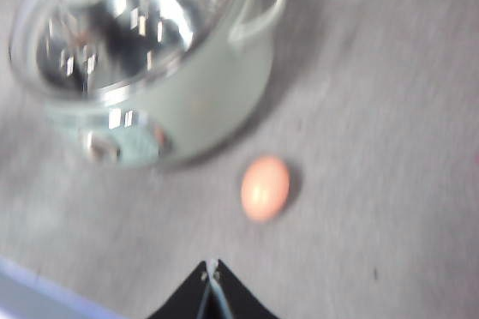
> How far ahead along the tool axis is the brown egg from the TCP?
Around 213 mm
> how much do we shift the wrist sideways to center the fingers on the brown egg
50 mm right
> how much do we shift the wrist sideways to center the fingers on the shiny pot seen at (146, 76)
50 mm left
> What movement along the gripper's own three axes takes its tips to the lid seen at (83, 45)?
148 mm left, then 73 mm up, then 371 mm forward
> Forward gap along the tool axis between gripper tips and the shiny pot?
Around 202 mm
